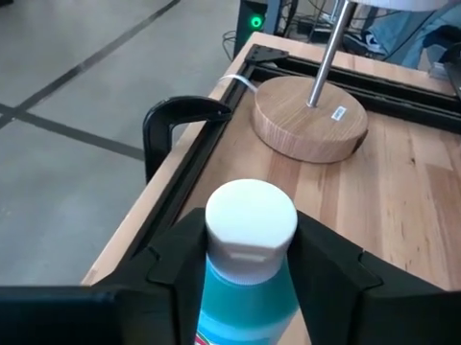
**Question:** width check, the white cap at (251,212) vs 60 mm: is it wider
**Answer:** no

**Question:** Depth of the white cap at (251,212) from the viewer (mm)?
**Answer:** 94 mm

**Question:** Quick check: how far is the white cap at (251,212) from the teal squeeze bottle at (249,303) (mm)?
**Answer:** 31 mm

